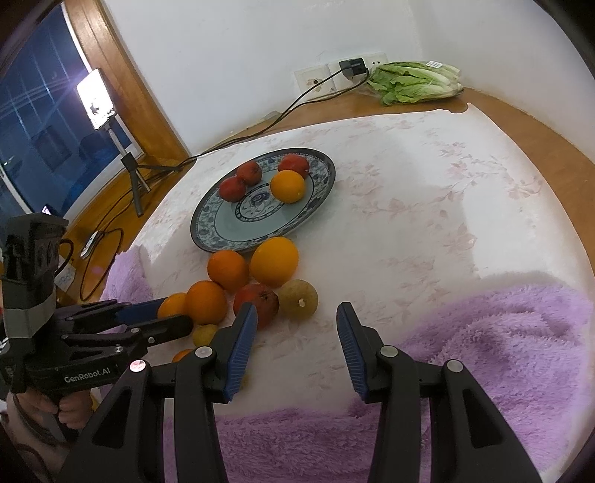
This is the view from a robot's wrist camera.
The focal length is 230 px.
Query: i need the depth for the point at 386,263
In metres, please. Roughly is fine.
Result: Approximately 0.16 metres.
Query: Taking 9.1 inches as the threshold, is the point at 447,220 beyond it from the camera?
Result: Nope.
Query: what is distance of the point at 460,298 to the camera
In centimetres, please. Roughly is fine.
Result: Depth: 12 centimetres.
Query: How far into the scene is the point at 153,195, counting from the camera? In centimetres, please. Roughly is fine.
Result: I'd say 48 centimetres.
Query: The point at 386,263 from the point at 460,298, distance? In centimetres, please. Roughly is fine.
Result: Close to 6 centimetres.
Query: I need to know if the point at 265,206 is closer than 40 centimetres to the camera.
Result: Yep.
